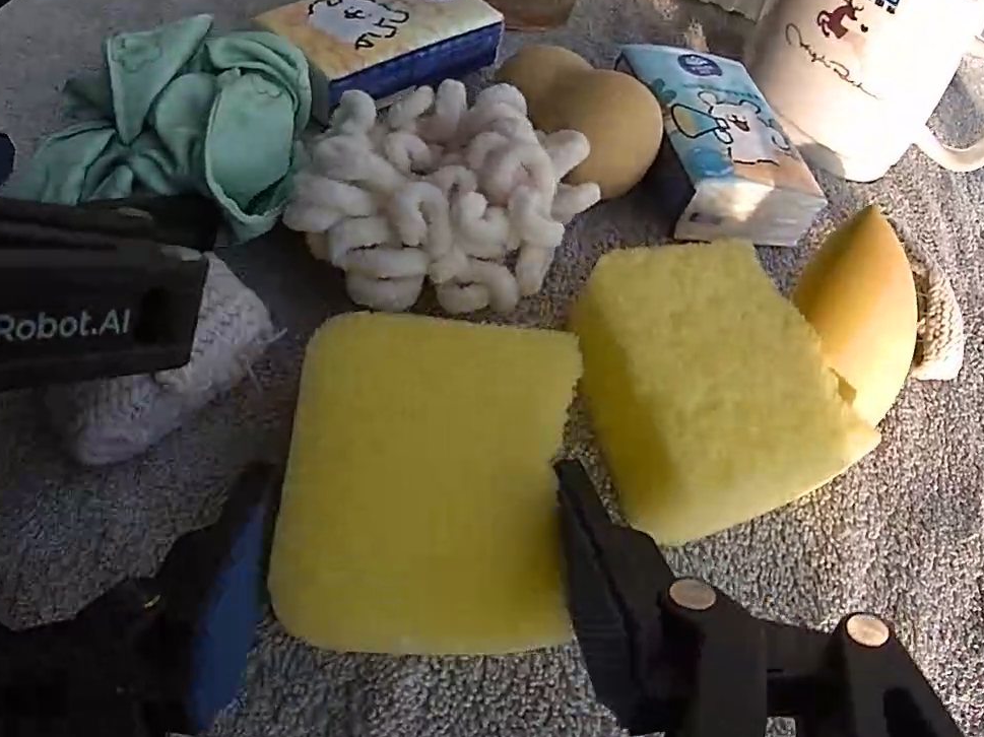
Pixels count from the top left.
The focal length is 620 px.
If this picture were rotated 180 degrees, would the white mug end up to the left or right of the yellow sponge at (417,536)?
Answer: Left.
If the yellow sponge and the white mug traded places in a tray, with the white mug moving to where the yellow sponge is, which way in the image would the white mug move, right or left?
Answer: Left.
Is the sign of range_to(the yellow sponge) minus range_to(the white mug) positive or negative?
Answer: Negative.
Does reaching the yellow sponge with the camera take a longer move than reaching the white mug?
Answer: No.
